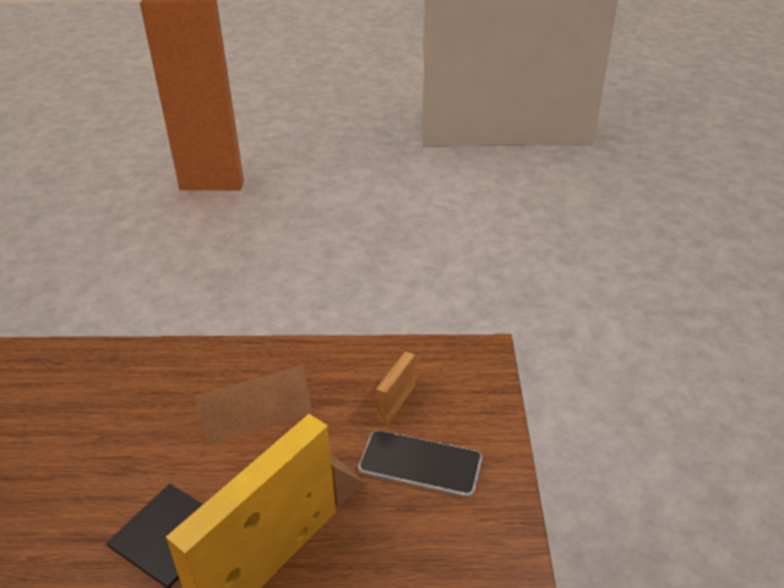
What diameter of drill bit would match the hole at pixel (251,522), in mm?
24
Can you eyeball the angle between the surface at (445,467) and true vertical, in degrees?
90
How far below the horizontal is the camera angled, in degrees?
39
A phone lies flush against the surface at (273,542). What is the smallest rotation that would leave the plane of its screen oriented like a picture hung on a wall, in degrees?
0
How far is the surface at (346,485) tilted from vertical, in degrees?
0
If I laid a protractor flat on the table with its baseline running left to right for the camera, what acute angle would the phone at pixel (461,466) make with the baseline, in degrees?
16
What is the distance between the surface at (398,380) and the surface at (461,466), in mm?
144
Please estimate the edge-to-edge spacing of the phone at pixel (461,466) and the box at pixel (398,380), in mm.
17
